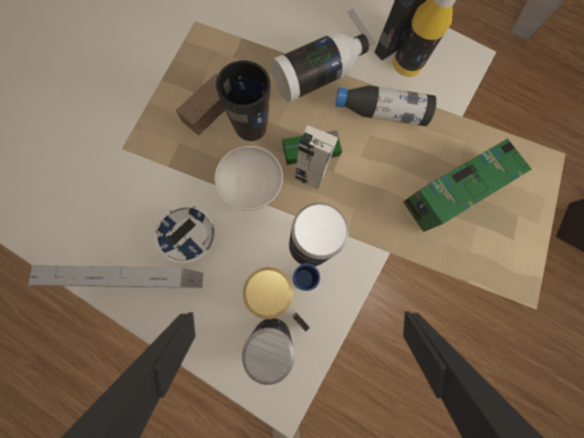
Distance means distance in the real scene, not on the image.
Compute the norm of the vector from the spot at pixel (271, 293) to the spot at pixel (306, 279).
About 139 mm.
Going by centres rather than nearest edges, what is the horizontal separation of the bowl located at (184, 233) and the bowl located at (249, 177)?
About 123 mm.
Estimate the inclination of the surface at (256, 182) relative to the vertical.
About 90°.
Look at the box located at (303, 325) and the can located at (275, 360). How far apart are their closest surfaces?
About 14 mm.
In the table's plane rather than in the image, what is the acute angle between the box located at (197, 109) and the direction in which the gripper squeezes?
About 49°.
